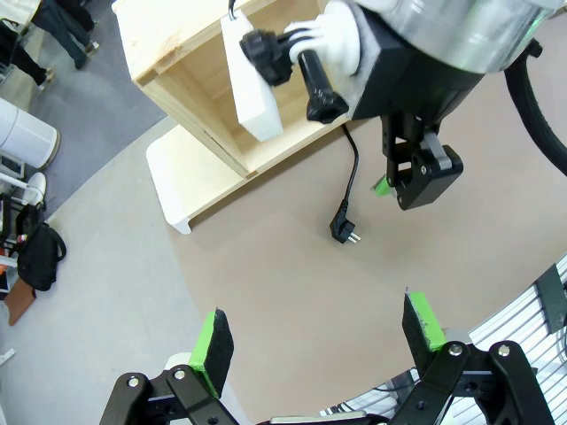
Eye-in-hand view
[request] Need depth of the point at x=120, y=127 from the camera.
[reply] 1.88 meters.
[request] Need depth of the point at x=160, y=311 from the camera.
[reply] 1.49 meters.
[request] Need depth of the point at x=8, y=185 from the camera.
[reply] 2.08 meters.
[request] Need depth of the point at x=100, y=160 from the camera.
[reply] 1.88 meters.
